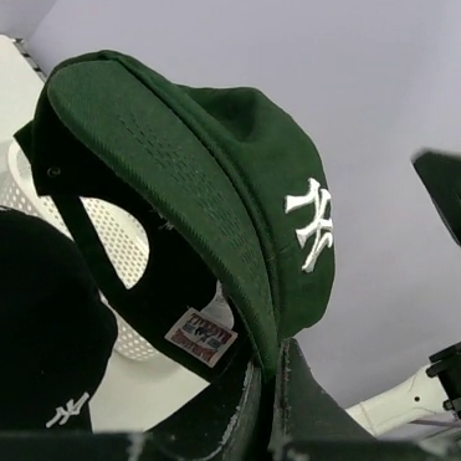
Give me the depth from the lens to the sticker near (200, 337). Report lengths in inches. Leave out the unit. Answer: 6.8
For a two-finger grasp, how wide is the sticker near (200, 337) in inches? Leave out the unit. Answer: 0.6
